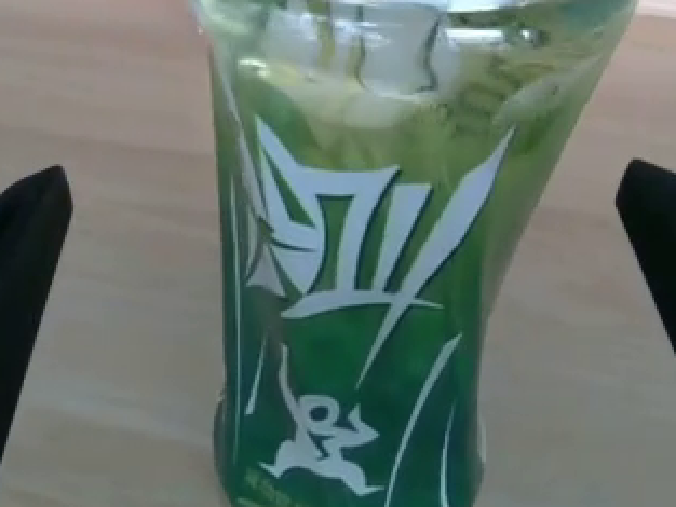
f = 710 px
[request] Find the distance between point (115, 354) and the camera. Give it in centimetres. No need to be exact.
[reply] around 23 cm
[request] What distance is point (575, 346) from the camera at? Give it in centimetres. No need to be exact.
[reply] around 24 cm
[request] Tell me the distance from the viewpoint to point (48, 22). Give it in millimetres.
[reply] around 415 mm
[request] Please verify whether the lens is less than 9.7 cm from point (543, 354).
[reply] no
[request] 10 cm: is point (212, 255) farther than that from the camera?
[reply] yes
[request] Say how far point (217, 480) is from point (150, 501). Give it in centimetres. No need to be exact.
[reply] around 2 cm
